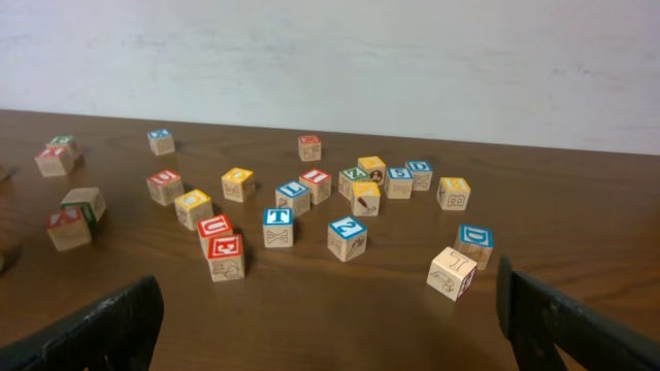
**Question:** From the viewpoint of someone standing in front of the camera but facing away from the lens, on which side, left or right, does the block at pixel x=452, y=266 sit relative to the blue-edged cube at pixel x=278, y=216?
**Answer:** right

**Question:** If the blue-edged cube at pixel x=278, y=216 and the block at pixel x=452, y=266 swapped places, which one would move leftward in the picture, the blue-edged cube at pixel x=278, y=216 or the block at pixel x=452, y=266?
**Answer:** the block

